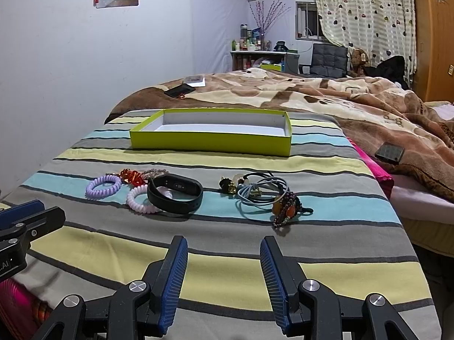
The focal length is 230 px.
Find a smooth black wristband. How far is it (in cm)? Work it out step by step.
Position in the image: (183, 185)
Opposite edges: (147, 187), (201, 200)
Apparent size = sqrt((201 - 147)^2 + (200 - 187)^2) = 56 px
Real size ≈ 6.2 cm
Distance = focal length * real size / apparent size = 230 * 6.2 / 56 = 25.5 cm
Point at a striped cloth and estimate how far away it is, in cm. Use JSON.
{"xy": [352, 245], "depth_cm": 18.6}
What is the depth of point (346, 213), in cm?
22.4
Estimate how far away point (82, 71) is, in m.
1.255
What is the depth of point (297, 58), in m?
2.358
